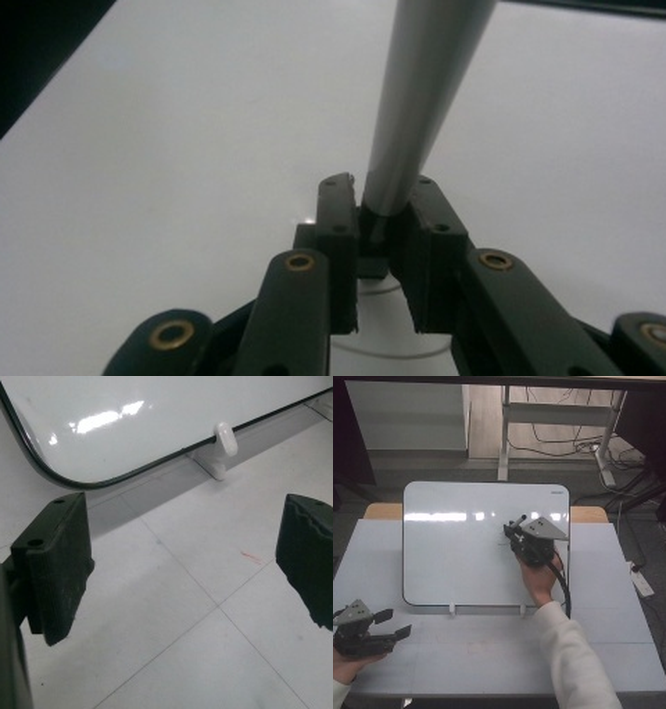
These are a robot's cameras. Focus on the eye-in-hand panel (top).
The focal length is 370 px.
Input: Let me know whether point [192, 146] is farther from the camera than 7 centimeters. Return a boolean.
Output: true
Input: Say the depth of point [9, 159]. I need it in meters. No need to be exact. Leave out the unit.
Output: 0.22
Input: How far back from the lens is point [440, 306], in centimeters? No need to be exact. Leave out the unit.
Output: 8
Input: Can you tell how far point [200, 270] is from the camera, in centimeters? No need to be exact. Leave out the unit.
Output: 15
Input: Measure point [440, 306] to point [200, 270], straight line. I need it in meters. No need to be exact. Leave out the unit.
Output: 0.10
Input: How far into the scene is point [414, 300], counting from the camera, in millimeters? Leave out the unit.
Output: 82
